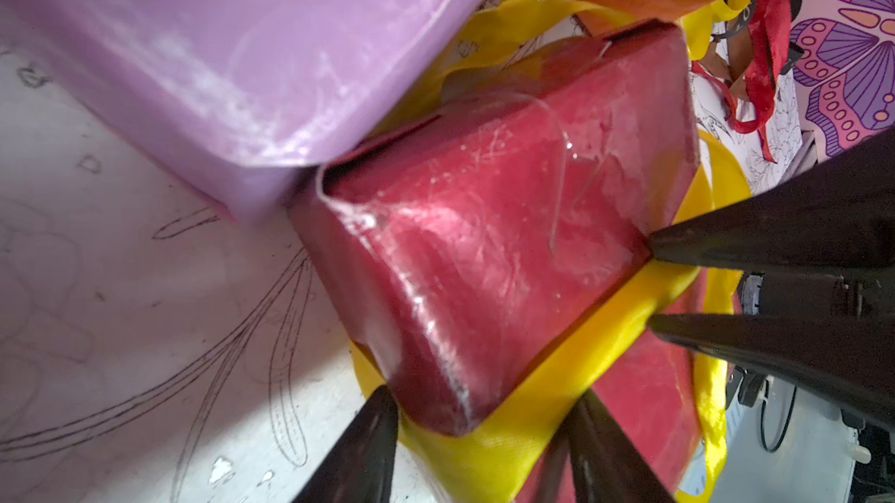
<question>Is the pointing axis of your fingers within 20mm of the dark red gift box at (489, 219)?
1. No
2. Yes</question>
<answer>1.</answer>
